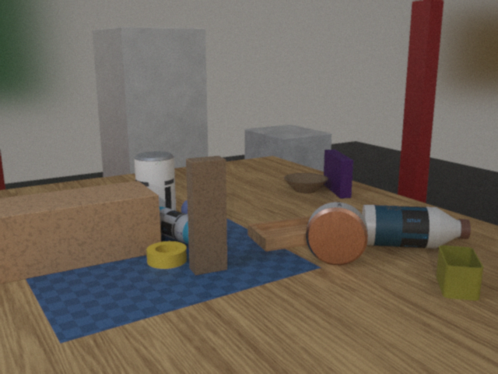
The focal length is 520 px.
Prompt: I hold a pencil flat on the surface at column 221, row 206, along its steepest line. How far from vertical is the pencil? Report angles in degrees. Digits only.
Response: 0

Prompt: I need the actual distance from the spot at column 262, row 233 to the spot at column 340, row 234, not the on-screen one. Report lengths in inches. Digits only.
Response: 5.4

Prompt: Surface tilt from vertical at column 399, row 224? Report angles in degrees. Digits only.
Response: 23

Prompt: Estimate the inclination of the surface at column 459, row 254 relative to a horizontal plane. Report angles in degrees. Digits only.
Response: 90

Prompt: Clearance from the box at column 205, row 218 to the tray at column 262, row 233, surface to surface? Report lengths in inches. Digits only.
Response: 3.1

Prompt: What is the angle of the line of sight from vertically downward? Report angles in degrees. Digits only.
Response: 75

